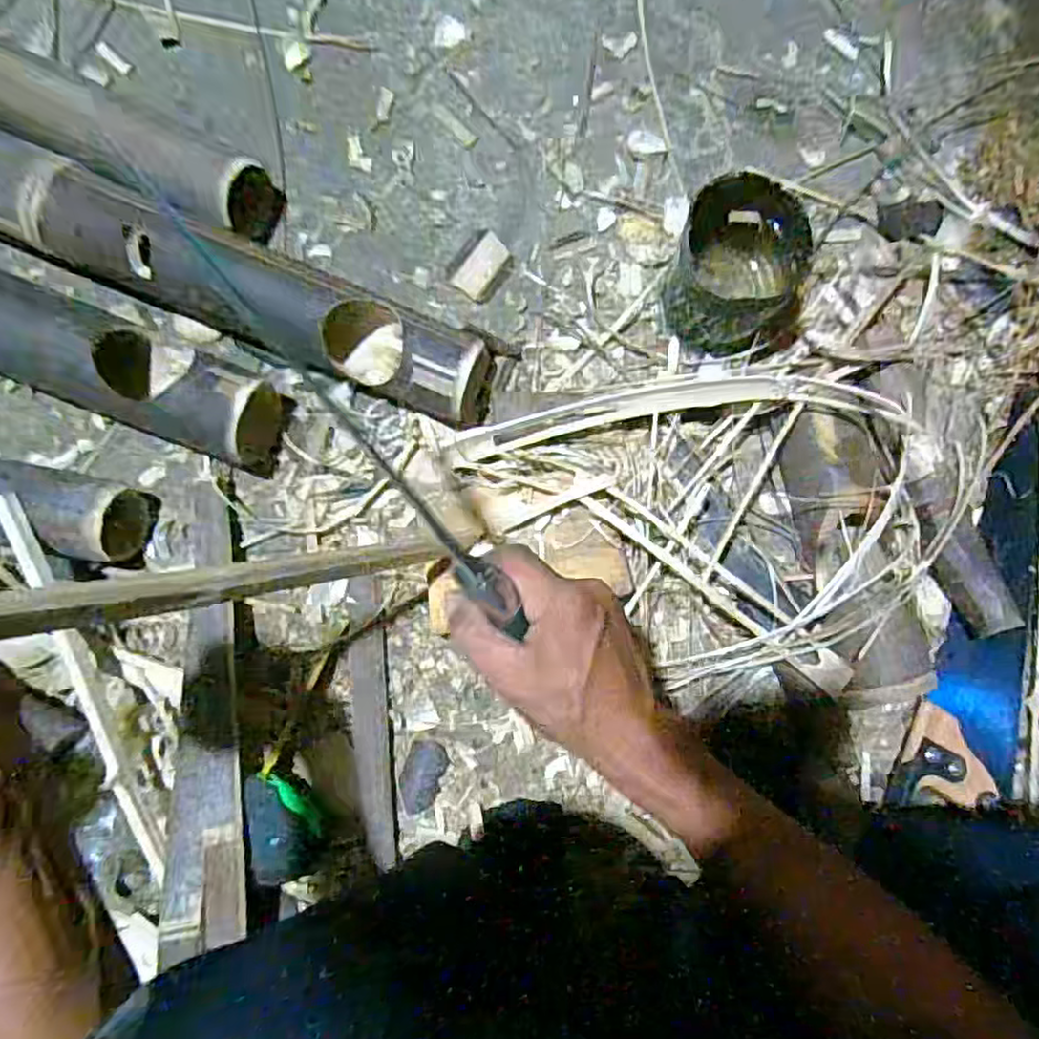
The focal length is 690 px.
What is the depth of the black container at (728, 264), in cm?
58.5
